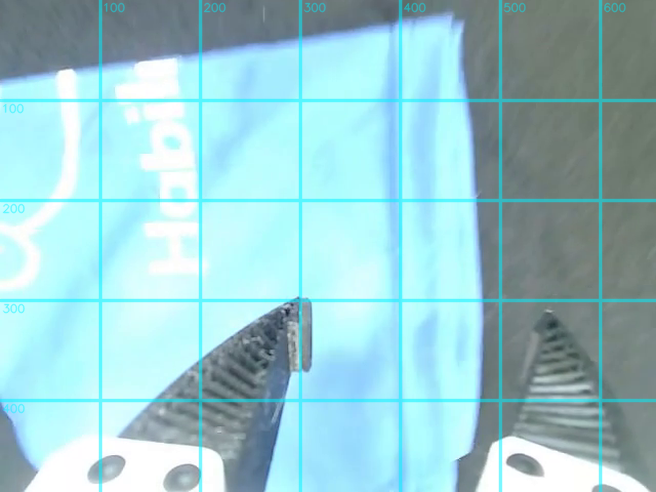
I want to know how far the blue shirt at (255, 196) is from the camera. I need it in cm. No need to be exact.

18

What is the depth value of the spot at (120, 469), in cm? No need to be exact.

7

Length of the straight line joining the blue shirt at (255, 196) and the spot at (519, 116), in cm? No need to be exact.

10

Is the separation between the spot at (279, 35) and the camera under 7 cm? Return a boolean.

False

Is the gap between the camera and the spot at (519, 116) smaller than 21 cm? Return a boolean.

True

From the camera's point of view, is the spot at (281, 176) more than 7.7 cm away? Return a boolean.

True

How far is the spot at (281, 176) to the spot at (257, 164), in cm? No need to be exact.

1

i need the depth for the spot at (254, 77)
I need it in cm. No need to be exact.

16

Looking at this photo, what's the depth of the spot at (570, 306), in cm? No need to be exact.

17

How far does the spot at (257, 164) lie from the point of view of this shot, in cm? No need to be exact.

17

